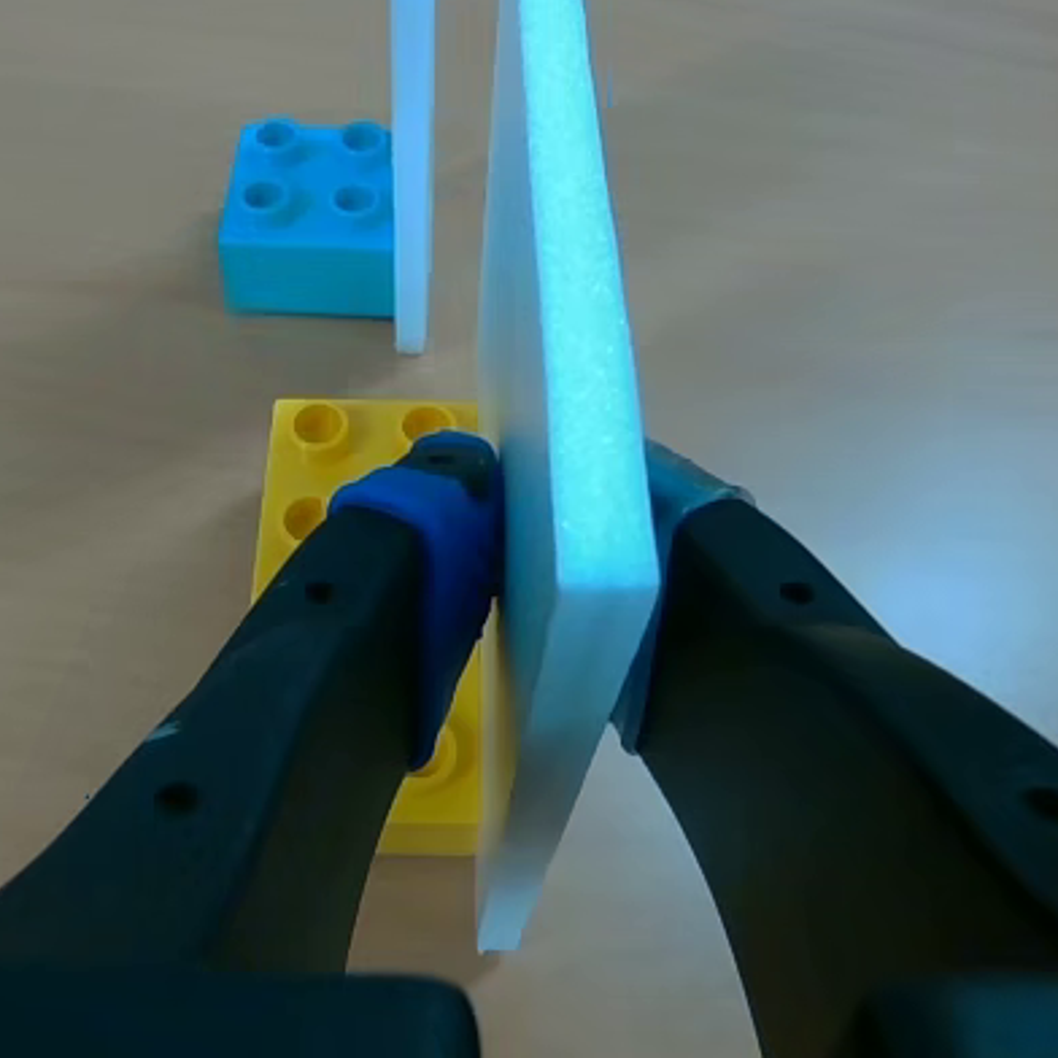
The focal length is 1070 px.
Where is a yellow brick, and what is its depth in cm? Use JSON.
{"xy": [330, 443], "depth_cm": 16.0}
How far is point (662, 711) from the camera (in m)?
0.11
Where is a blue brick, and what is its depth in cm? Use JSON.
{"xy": [306, 228], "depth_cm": 18.7}
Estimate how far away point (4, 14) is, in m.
0.24
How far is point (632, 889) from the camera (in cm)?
14.8
